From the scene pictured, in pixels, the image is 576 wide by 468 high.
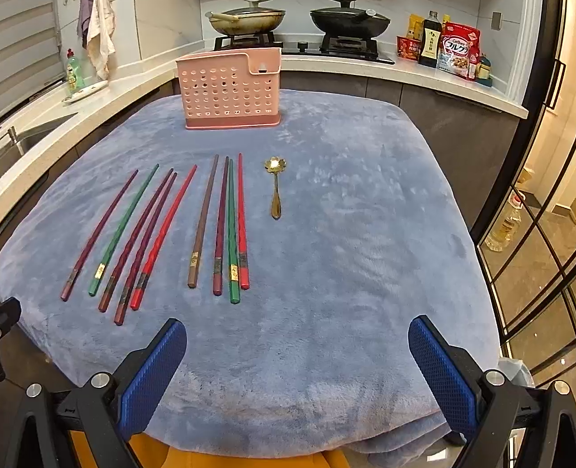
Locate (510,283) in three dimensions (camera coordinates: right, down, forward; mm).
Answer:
(1130, 240, 1059)

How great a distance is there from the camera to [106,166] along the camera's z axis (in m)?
0.410

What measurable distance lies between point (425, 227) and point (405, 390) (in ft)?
0.642

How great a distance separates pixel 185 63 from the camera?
395mm

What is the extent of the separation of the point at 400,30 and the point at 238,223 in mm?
1388

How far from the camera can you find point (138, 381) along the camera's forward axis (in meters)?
0.067

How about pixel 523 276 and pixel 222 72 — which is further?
pixel 523 276

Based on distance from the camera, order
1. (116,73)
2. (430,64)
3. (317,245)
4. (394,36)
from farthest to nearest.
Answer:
(394,36) → (430,64) → (116,73) → (317,245)

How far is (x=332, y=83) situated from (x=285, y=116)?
410mm

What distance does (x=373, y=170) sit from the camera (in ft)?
1.256

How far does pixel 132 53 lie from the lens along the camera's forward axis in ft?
2.490

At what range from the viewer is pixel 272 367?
19.4 centimetres

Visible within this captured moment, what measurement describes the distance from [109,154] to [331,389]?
0.539 metres

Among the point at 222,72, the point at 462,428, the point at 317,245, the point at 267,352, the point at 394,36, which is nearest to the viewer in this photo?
the point at 462,428

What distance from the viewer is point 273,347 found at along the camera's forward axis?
20.7 cm

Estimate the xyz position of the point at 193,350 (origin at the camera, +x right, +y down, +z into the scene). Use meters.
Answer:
(-0.077, 0.094, 0.201)

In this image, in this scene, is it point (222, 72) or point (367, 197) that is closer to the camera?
point (367, 197)

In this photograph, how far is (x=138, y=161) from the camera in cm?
41.0

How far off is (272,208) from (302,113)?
31.0cm

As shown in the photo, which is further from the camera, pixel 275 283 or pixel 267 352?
pixel 275 283

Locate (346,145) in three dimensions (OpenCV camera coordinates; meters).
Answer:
(0.095, -0.147, 0.435)

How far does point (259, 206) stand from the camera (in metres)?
0.325

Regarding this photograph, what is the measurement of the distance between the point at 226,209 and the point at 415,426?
0.308m
